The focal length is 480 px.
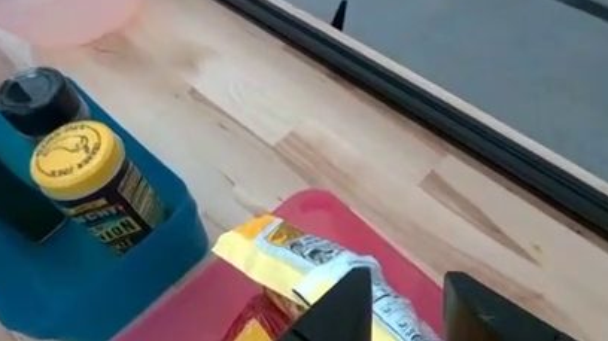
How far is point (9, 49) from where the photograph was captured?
55.8cm

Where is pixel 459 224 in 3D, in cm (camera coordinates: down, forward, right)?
(3.9, 34.4, 11.5)

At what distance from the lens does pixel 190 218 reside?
0.327 m

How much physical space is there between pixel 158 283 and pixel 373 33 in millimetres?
1639

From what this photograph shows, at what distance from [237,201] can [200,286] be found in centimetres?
11.0

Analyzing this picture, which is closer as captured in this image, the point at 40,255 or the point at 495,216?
the point at 495,216

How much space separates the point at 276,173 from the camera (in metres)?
0.400

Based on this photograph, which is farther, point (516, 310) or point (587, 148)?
point (587, 148)

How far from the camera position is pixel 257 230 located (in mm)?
235

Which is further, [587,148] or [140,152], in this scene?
[587,148]

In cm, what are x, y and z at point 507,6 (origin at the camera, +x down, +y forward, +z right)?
(-62.3, 180.6, 77.4)

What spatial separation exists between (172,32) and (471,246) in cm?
37.6

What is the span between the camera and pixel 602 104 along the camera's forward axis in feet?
4.723

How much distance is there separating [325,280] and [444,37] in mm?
1706

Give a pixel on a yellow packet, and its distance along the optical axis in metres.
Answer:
[277,253], 0.221 metres

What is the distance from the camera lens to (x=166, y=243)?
319 mm

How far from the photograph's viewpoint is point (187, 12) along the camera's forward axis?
0.545 metres

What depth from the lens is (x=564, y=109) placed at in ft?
4.778
